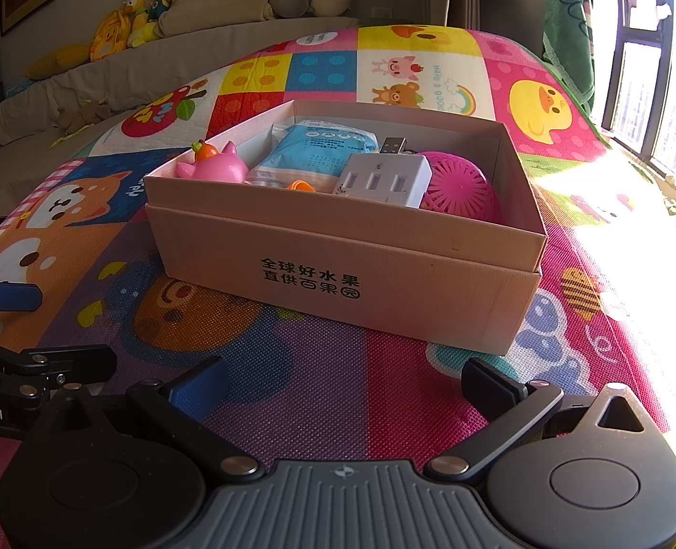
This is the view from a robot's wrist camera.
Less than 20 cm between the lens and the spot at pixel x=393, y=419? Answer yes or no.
yes
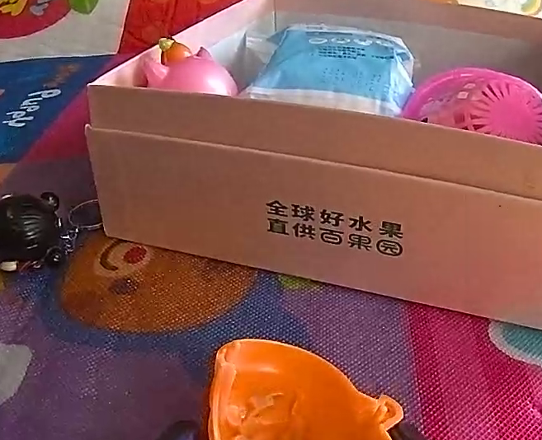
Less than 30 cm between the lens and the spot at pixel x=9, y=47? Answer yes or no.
no
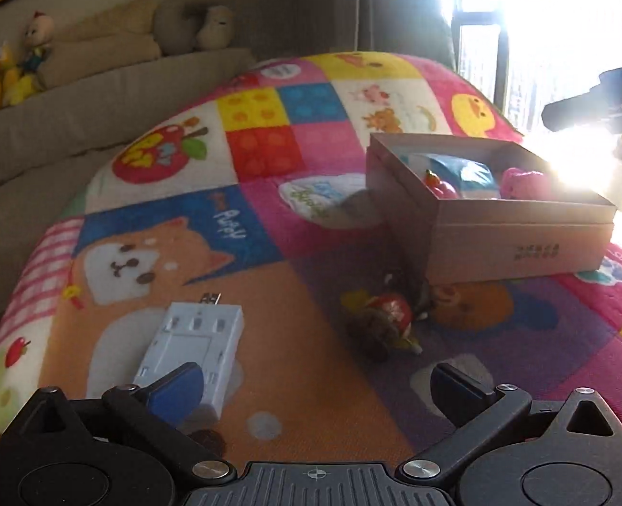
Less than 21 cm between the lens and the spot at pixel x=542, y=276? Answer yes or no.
no
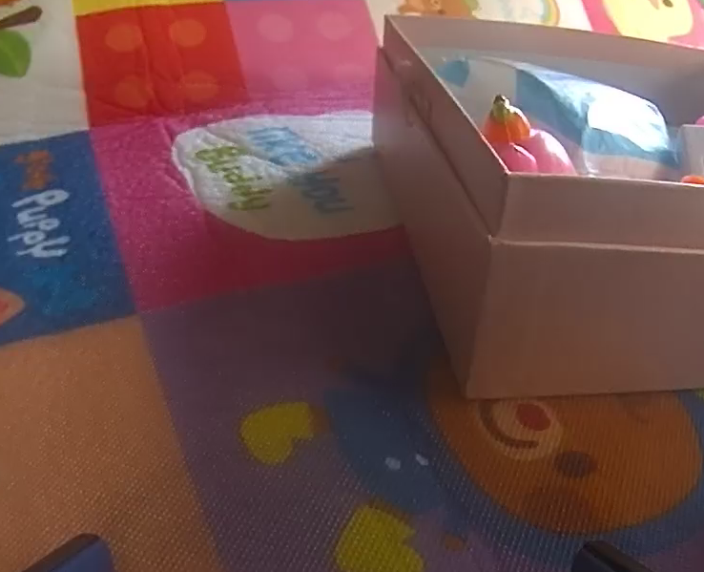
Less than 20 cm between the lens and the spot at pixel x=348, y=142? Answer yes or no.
no
